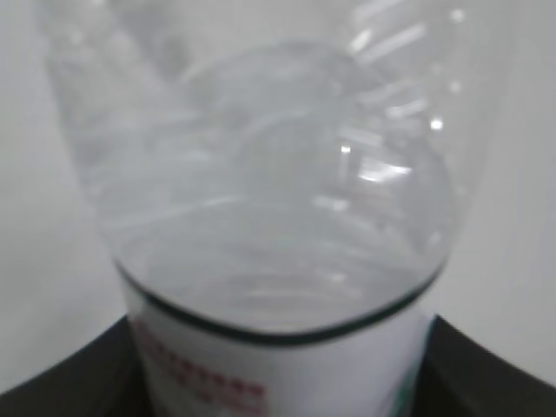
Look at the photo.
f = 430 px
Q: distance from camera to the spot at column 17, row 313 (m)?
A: 0.22
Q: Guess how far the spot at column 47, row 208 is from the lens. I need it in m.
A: 0.26
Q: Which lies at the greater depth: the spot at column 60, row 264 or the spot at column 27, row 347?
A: spot at column 60, row 264
